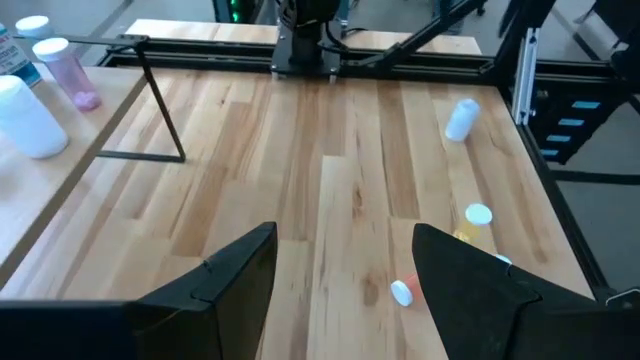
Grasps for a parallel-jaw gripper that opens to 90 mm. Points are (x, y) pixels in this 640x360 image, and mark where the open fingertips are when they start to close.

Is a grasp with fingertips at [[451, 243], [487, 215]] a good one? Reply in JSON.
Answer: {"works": true}

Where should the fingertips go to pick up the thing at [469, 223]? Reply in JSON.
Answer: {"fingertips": [[451, 215], [488, 239]]}

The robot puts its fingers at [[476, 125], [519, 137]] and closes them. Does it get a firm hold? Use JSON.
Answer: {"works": false, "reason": "misses"}

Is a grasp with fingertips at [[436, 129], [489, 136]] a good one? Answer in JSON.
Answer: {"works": false, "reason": "misses"}

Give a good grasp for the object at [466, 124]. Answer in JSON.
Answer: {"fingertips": [[445, 114], [479, 126]]}

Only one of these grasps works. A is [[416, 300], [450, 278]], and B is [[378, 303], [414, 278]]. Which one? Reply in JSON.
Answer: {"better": "B", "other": "misses"}

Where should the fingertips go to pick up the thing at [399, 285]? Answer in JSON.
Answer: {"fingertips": [[388, 303], [411, 286]]}

